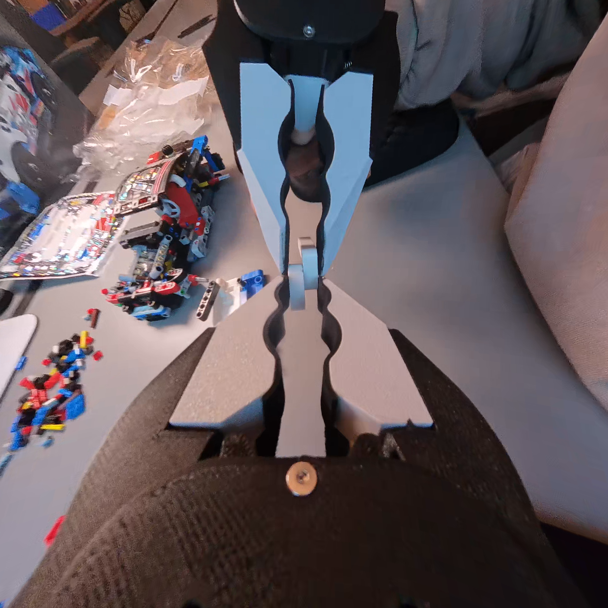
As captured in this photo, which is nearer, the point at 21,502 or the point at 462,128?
the point at 21,502

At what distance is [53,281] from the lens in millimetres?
367

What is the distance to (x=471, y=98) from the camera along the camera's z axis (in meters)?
0.262

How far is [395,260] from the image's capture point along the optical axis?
0.221 metres

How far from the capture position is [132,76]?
0.487 meters

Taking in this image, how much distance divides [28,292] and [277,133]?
0.467 metres

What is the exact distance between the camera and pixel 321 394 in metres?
0.185

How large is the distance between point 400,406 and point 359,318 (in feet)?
0.131

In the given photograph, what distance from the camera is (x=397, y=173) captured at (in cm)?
26.4

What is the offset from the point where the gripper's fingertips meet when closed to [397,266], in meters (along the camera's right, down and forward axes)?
(0.080, -0.018, 0.065)

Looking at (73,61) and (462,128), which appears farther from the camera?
(73,61)

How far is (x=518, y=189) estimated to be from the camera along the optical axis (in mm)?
194

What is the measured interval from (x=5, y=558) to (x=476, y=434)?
34.6 cm

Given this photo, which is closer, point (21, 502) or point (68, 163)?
point (21, 502)

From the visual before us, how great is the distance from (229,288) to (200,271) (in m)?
0.056

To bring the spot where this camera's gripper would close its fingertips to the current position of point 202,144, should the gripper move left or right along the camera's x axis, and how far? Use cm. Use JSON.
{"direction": "left", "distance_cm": 12.8}

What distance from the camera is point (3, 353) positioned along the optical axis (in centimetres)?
31.6

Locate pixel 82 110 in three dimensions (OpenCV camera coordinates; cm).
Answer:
(-45.3, -39.6, 52.2)

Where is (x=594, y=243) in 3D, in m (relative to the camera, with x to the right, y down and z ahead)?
(0.152, -0.031, 0.133)

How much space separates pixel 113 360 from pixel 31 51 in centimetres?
60.6

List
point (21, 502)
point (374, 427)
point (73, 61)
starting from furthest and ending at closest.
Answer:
point (73, 61), point (21, 502), point (374, 427)

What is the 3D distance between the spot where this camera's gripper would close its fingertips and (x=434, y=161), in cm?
21.3

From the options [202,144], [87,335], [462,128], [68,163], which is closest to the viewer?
[462,128]

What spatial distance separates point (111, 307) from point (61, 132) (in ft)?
1.467

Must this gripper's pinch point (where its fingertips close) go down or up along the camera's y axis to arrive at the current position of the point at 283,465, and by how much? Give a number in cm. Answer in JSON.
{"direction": "down", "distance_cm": 4.7}

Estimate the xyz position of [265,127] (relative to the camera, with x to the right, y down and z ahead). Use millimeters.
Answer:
(-19, -86, 124)

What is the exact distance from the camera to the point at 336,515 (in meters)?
0.045
